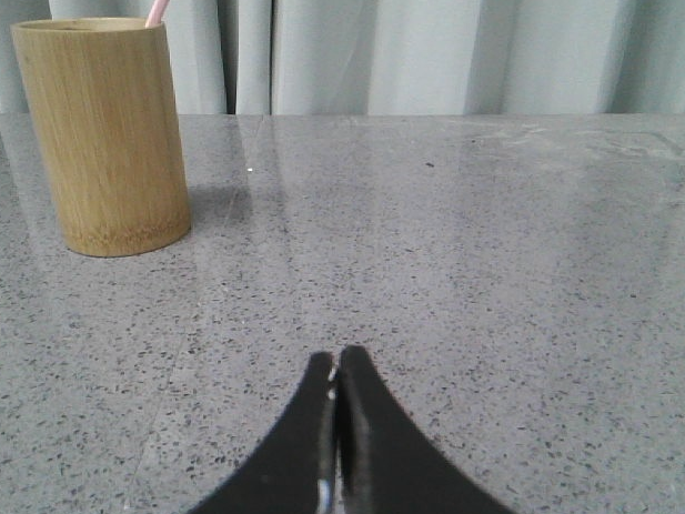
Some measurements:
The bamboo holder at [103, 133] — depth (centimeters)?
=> 29.2 centimeters.
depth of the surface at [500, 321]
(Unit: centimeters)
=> 27.8 centimeters.
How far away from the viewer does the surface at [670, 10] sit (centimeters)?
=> 64.0 centimeters.
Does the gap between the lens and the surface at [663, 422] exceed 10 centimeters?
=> Yes.
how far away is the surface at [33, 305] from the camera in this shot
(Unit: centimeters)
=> 28.2 centimeters.
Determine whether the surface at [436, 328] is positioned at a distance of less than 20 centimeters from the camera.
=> No.
